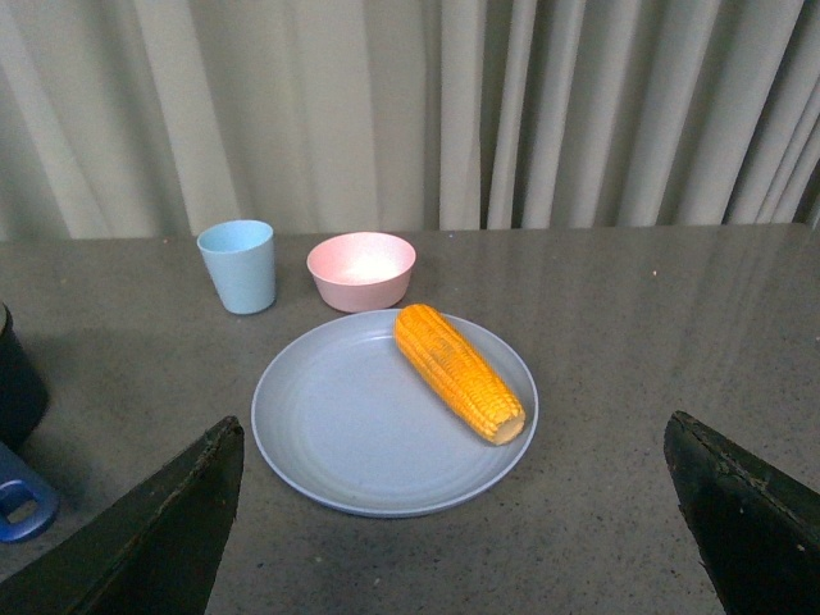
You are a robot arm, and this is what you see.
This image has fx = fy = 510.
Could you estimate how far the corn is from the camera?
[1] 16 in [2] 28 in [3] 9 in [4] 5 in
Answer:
[1]
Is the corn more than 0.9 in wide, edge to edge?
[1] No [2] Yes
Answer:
[2]
